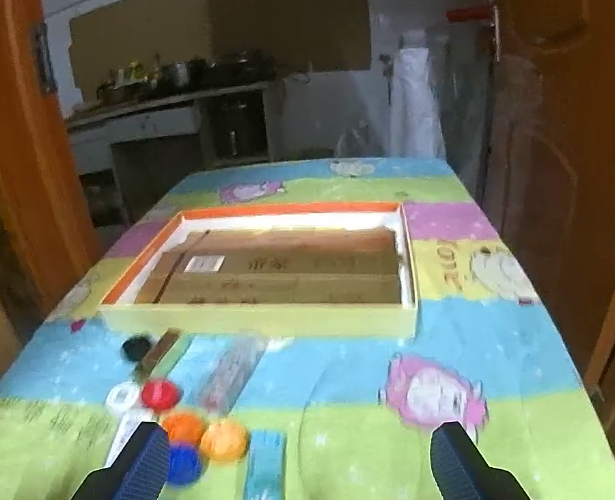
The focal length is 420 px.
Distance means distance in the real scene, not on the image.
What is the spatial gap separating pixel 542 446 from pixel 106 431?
321 mm

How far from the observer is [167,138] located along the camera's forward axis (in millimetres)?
2025

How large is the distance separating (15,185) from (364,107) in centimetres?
213.4

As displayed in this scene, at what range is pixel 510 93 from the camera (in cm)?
107.1

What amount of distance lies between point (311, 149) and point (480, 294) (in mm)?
2080

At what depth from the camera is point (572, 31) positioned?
623 millimetres

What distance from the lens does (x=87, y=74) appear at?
2268mm

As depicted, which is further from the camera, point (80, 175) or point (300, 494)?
point (80, 175)

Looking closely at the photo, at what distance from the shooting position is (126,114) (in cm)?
188.2

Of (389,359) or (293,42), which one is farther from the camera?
(293,42)

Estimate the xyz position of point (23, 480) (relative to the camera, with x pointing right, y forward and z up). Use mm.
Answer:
(-216, 229, -164)

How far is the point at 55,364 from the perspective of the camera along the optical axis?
349 mm

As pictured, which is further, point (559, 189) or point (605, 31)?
point (559, 189)

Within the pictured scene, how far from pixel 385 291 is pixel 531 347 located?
0.150m

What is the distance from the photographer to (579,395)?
26.7cm

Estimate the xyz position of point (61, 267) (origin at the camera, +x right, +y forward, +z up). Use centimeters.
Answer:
(-31.7, 48.1, -1.3)

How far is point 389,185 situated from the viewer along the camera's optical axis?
69.2 cm
